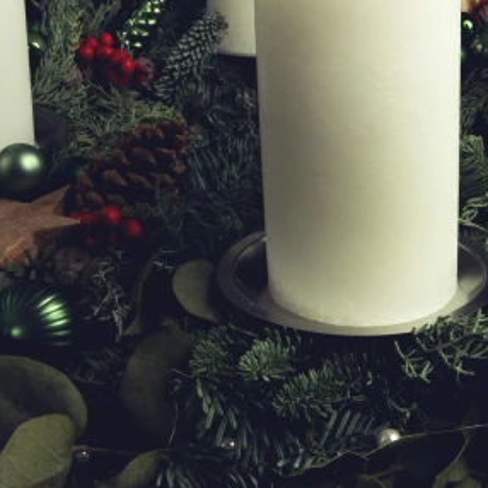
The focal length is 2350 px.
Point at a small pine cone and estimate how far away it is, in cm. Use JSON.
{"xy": [135, 168], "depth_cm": 87.9}
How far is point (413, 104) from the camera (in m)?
0.77
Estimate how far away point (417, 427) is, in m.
0.80
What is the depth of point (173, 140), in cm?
88.8
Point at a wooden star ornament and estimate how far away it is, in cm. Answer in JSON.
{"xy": [14, 231], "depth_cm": 87.5}
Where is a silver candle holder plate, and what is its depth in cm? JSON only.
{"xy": [270, 311], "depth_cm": 80.2}
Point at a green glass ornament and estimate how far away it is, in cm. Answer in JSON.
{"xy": [34, 314], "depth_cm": 81.8}
